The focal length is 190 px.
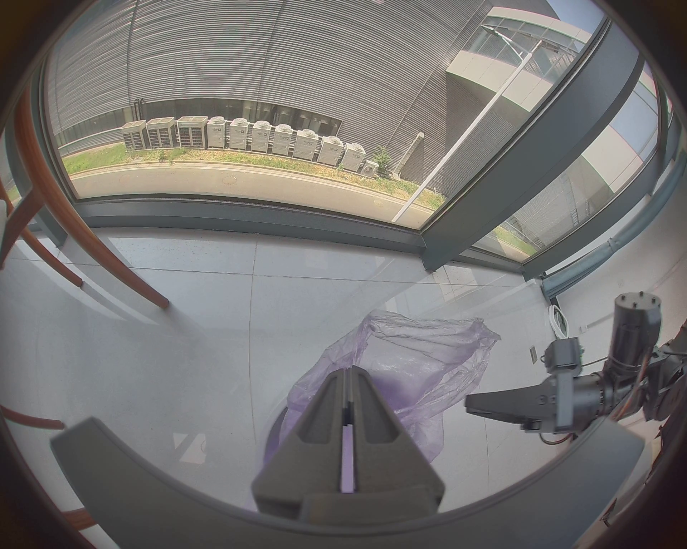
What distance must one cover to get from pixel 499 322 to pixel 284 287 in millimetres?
1076

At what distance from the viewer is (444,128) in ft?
1.275

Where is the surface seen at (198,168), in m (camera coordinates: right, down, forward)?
(-0.407, -0.299, 0.392)

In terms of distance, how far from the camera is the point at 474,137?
0.403m

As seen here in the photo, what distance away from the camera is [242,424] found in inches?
11.62

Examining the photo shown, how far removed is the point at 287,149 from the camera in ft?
1.373

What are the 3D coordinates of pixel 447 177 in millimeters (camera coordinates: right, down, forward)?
(358, -337, 545)

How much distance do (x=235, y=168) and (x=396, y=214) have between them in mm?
575

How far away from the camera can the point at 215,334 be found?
0.359 m

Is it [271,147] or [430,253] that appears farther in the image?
[430,253]

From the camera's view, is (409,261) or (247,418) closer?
(247,418)

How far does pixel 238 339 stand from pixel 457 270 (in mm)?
930

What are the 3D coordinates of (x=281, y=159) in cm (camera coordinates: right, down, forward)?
(-16.8, -31.3, 44.2)

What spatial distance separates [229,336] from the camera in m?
0.371

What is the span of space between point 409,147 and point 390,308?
0.485 meters

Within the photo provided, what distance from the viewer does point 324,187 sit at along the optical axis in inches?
21.57

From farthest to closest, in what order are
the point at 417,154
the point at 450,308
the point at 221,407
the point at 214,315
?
the point at 450,308 > the point at 417,154 > the point at 214,315 > the point at 221,407

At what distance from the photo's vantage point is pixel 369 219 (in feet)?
2.152

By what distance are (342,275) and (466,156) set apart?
560 millimetres

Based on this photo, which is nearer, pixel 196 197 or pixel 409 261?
pixel 196 197

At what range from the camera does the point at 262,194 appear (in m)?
0.518

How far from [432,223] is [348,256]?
0.374 meters

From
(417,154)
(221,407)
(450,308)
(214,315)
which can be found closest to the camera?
(221,407)
